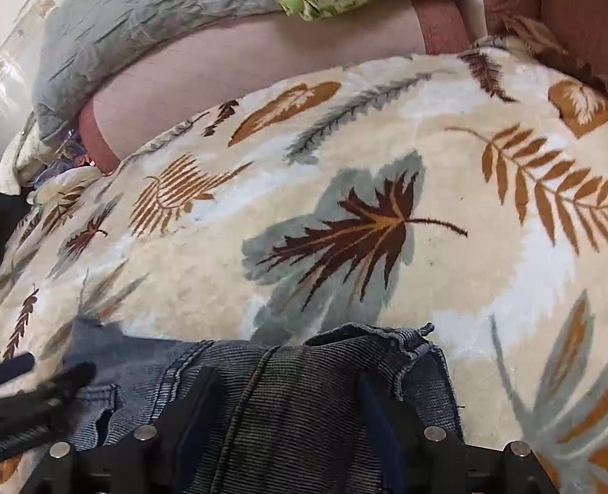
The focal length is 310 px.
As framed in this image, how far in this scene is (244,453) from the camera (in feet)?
0.31

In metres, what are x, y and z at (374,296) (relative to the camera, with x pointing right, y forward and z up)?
(0.039, 0.163, -0.027)

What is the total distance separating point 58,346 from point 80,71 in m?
0.53

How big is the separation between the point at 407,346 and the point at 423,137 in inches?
7.62

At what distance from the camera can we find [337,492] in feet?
0.29

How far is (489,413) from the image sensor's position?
0.333 ft

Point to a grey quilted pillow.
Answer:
(143, 18)

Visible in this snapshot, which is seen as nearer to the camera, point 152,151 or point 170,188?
point 170,188

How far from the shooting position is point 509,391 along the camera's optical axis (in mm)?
104

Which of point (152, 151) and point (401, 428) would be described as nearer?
point (401, 428)

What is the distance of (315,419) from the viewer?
0.337 feet

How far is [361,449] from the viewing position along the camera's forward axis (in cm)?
9.5

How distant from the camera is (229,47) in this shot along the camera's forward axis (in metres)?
0.43

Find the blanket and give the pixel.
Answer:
(381, 191)

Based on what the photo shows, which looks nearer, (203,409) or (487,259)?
(203,409)

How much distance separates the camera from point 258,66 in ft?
1.46

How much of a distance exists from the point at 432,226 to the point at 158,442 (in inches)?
7.09

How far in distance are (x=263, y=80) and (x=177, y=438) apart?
0.52 metres

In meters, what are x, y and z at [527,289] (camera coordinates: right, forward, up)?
(0.122, 0.133, -0.018)
